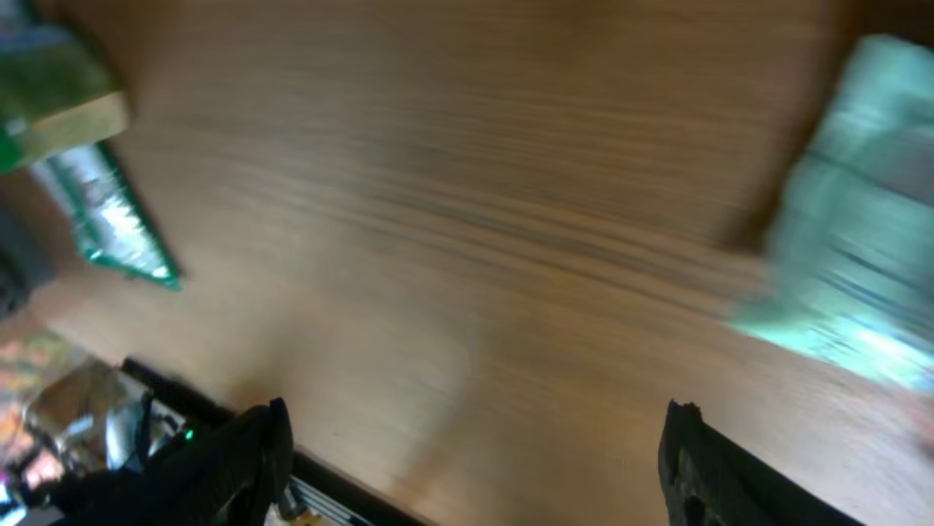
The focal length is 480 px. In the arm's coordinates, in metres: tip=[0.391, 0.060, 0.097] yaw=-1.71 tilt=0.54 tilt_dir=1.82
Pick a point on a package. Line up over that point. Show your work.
Package: at (844, 311)
Spot straight below the gripper: (605, 211)
Error right in the picture ≈ 0.068 m
Error up in the picture ≈ 0.005 m (as if seen from straight overhead; perspective puts the point's pixel below the landing spot)
Picture right, in the arm's axes = (cos(yaw), sin(yaw)) = (cos(-1.71), sin(-1.71)) = (-0.139, -0.990)
Picture up, in the arm's axes = (-sin(yaw), cos(yaw)) = (0.990, -0.139)
Move = error right * picture right + error up * picture up = 0.068 * (-0.139, -0.990) + 0.005 * (0.990, -0.139) = (-0.005, -0.068) m
New position = tip + move = (0.391, 0.060) + (-0.005, -0.068) = (0.386, -0.008) m
Distance to move = sqrt((-0.005)^2 + (-0.068)^2) = 0.068 m
Lined up before the move (within 0.02 m)? 0.068 >= 0.02, so no
